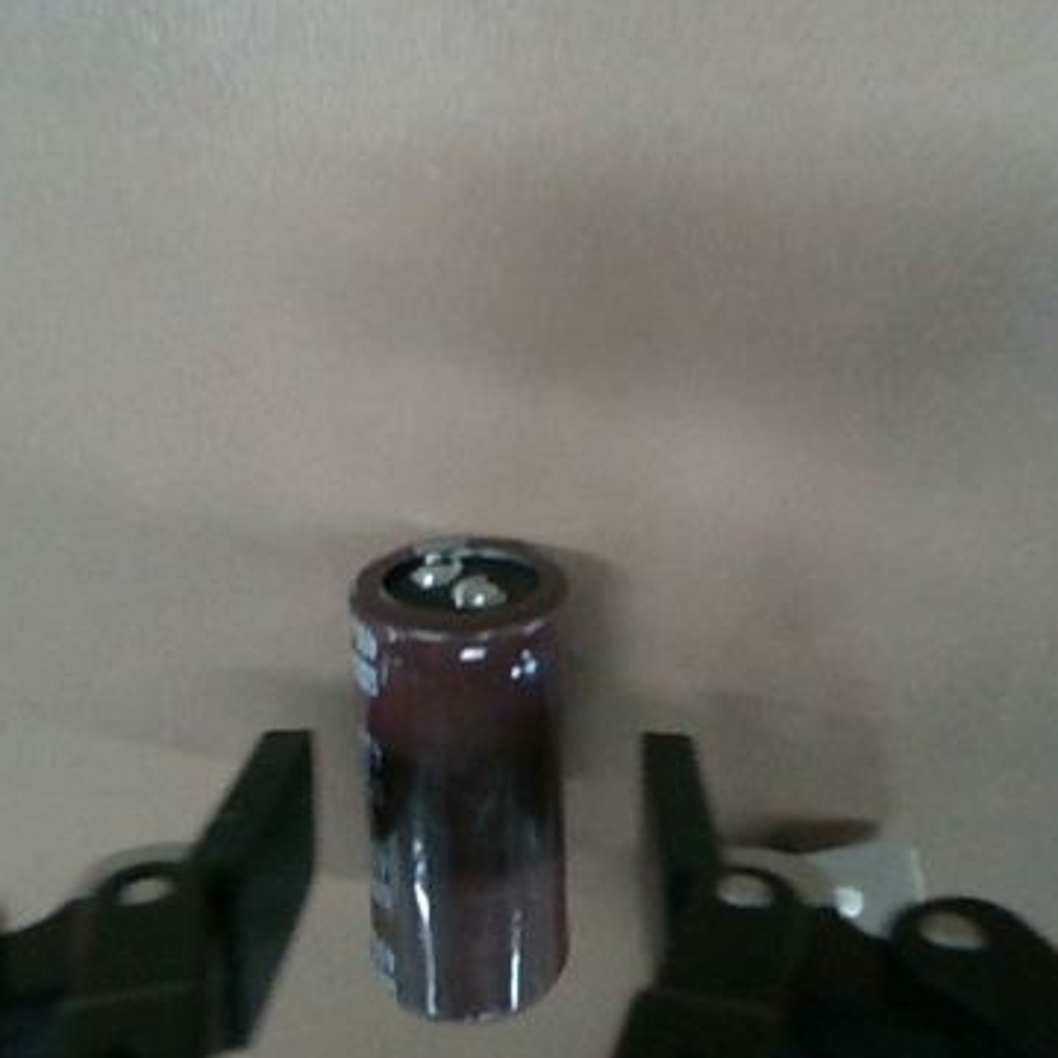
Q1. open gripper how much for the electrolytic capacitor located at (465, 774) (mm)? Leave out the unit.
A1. 26

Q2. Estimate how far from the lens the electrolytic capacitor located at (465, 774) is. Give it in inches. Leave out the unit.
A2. 5.8

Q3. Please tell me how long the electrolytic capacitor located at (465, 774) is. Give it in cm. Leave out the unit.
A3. 6.7

